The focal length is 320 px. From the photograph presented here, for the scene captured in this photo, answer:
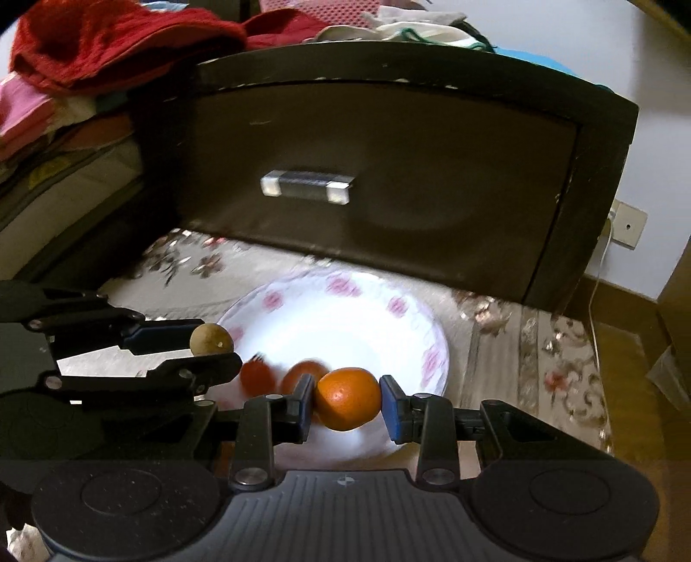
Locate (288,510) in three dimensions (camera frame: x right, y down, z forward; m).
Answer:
(-0.010, 0.034, 0.045)

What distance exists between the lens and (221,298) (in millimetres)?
310

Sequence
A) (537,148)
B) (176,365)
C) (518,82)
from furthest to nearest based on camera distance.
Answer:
(537,148), (518,82), (176,365)

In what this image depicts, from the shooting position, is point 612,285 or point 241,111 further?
point 612,285

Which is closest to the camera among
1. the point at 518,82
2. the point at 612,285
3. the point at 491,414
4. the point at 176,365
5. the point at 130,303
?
the point at 491,414

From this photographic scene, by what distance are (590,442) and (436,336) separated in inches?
6.09

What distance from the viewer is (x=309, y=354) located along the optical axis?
252 mm

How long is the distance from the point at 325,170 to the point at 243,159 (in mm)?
94

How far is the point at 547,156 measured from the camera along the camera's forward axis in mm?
189

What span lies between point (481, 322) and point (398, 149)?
0.167 metres

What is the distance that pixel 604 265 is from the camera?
548mm

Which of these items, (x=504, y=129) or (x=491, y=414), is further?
(x=504, y=129)

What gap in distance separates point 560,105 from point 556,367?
8.36 inches

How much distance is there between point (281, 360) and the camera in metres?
0.247

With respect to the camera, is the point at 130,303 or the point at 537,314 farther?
the point at 130,303

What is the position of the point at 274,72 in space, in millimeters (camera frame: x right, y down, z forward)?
(-64, -202, 219)

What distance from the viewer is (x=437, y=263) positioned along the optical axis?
0.294 m

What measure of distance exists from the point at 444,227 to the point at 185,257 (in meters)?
0.304

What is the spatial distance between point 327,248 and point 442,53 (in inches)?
8.76

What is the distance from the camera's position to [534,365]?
0.236 m

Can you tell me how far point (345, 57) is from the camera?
0.194m

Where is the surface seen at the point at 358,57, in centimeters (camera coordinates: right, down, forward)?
(0.8, -18.9, 19.1)

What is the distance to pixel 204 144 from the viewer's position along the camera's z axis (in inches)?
11.72
